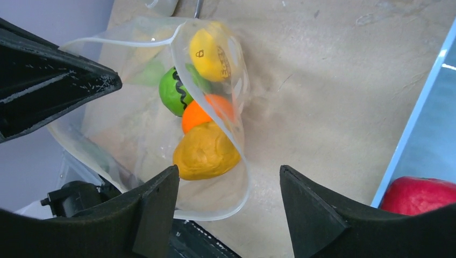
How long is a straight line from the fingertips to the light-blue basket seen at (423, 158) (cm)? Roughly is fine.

23 cm.

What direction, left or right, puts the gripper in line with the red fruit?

Right.

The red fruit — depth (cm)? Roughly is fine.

20 cm.

